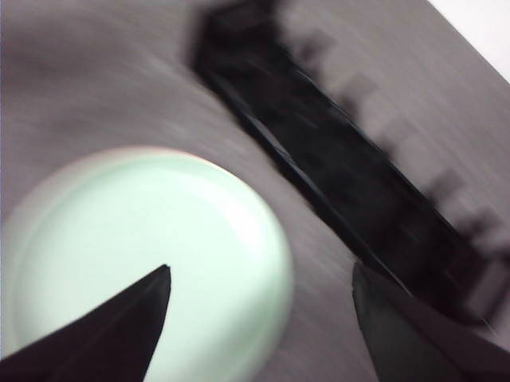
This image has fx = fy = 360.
If the robot turns its camera a little to the right, does the rack at pixel (343, 176) move toward the middle of the view? Return JSON. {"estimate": "yes"}
To back away from the green plate at pixel (160, 231), should the gripper move toward the right or left side of the image? Return JSON. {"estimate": "right"}
